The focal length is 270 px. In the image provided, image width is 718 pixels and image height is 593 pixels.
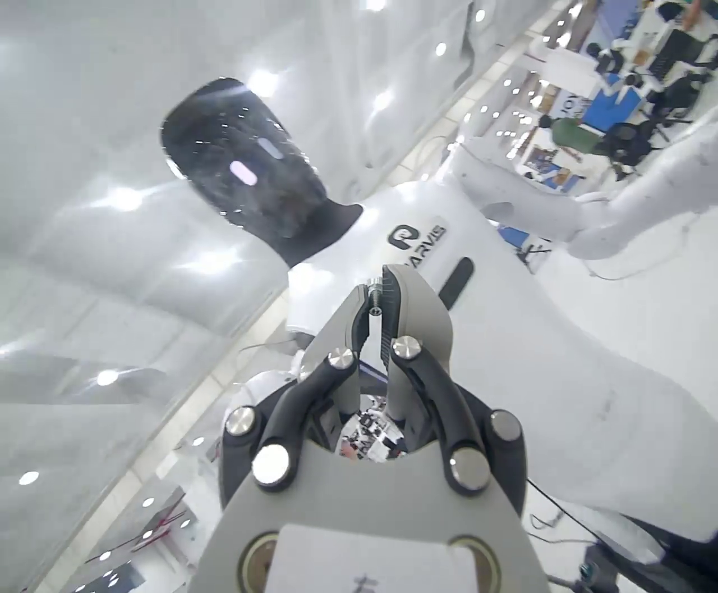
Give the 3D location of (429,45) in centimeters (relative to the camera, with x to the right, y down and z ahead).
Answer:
(85.4, -352.9, 381.4)

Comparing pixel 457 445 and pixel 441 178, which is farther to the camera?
pixel 441 178

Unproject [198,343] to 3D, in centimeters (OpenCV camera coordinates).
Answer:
(-270.9, 93.5, 407.6)

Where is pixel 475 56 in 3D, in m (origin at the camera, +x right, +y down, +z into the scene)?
(1.836, -4.007, 4.553)

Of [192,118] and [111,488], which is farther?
[111,488]

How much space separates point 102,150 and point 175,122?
2.909 m

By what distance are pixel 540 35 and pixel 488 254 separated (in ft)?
21.936

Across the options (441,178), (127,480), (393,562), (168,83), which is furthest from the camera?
(127,480)

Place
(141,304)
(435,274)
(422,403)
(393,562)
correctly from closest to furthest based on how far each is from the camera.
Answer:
(393,562) < (422,403) < (435,274) < (141,304)

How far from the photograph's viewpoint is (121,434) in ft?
11.695

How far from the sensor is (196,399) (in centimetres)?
410.3

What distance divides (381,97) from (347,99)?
0.640m

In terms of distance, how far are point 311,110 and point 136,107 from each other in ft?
6.084

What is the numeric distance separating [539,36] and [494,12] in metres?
1.019

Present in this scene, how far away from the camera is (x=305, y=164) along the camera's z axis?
0.379 meters

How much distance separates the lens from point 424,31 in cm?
360.5

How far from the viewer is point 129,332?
315.3 cm

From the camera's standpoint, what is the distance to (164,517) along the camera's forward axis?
4107 millimetres

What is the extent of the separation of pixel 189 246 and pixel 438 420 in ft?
12.646

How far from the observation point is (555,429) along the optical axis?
1.001 ft

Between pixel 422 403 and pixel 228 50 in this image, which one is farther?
pixel 228 50

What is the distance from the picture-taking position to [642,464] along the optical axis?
0.279 meters

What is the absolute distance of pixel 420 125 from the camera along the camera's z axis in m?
4.790
